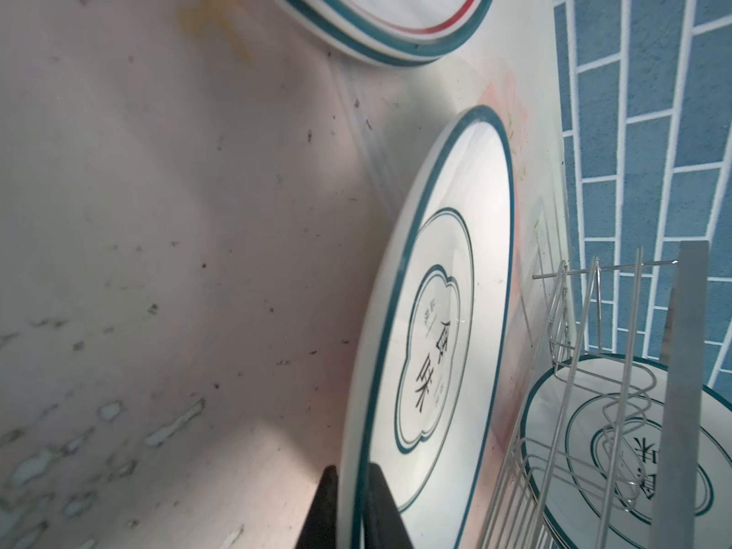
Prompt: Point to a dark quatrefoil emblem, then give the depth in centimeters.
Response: <445, 309>, 16 centimeters

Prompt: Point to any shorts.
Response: I can't find the shorts in this picture.

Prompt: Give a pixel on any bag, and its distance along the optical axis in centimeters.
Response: I can't spot any bag.

